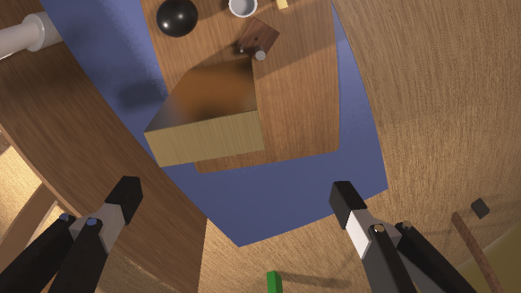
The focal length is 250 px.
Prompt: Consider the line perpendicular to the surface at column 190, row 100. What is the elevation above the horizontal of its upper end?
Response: 0°.

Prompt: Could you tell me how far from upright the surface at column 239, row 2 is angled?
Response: 89°.

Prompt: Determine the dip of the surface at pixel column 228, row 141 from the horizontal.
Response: 0°.

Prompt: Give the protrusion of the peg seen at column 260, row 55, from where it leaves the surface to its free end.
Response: 5 centimetres.

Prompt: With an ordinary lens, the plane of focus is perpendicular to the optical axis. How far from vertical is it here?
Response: 56°.

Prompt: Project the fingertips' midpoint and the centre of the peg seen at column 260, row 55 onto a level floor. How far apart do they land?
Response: 3 centimetres.

